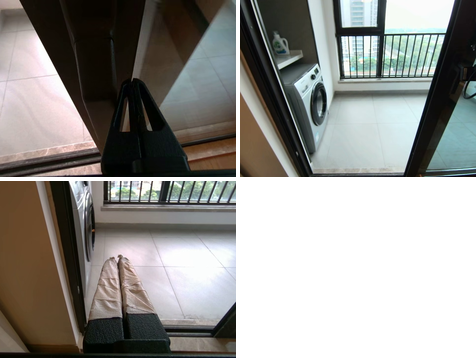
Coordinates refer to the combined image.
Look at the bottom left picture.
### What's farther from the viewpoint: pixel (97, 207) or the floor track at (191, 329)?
Pixel (97, 207)

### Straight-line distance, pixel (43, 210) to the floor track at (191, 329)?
112.3cm

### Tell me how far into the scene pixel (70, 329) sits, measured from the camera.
81.8cm

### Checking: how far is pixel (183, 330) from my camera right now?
110.4cm

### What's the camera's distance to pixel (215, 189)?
233.7cm

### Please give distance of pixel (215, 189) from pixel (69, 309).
258.3cm

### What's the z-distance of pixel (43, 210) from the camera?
43.4cm

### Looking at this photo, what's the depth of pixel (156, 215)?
234.6cm

